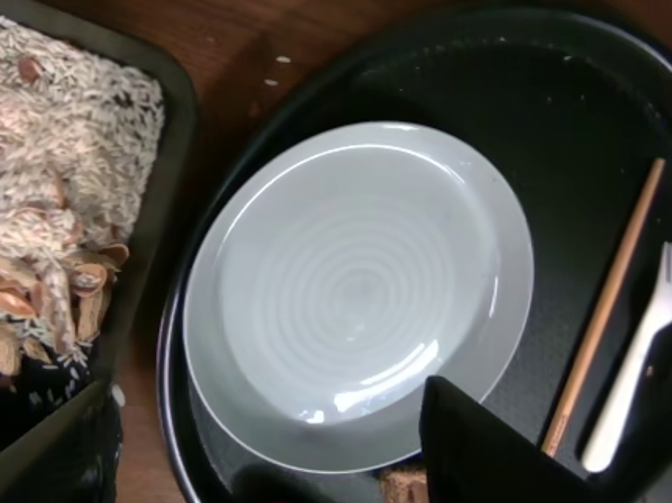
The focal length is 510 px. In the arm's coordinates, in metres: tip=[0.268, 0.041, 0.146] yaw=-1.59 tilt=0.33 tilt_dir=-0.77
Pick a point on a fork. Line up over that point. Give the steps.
Fork: at (668, 302)
Where the gripper would land: (201, 234)
Offset right in the image ≈ 0.294 m
Offset up in the image ≈ -0.061 m
Image right, in the arm's axes = (cos(yaw), sin(yaw)) = (cos(-1.59), sin(-1.59)) = (-0.019, -1.000)
Image up, in the arm's axes = (-sin(yaw), cos(yaw)) = (1.000, -0.019)
Move = offset right × image right + offset up × image up = 0.294 × (-0.019, -1.000) + (-0.061) × (1.000, -0.019) = (-0.067, -0.293) m
Goal = tip + move = (0.268, 0.041) + (-0.067, -0.293) = (0.201, -0.252) m
Distance to move = √((-0.067)² + (-0.293)²) = 0.301 m
Lined up already (within 0.02 m)? 0.301 ≥ 0.02, so no
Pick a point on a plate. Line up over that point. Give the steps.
Plate: at (361, 281)
Where the gripper would land: (201, 234)
Offset right in the image ≈ 0.085 m
Offset up in the image ≈ -0.033 m
Image right, in the arm's axes = (cos(yaw), sin(yaw)) = (cos(-1.59), sin(-1.59)) = (-0.019, -1.000)
Image up, in the arm's axes = (-sin(yaw), cos(yaw)) = (1.000, -0.019)
Move = offset right × image right + offset up × image up = 0.085 × (-0.019, -1.000) + (-0.033) × (1.000, -0.019) = (-0.035, -0.084) m
Goal = tip + move = (0.268, 0.041) + (-0.035, -0.084) = (0.233, -0.043) m
Distance to move = √((-0.035)² + (-0.084)²) = 0.091 m
Lined up already (within 0.02 m)? 0.091 ≥ 0.02, so no
